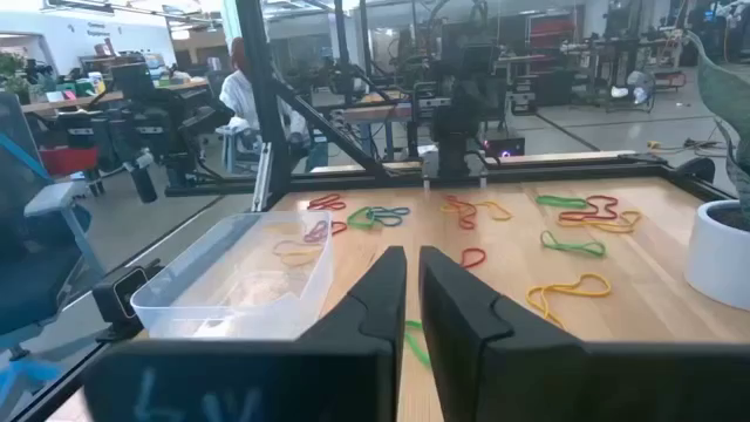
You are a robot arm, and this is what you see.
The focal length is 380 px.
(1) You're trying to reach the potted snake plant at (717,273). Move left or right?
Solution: right
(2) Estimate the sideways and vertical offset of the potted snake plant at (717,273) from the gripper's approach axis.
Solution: right: 0.310 meters, down: 0.124 meters
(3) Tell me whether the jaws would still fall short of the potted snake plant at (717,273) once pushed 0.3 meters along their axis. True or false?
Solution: false
